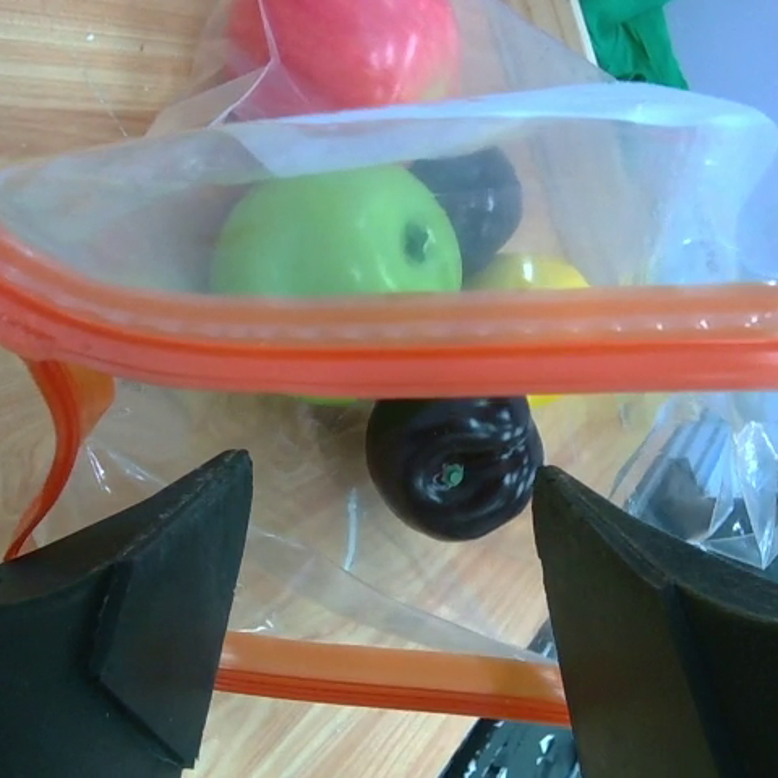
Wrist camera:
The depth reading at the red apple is 20cm.
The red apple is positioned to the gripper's left.
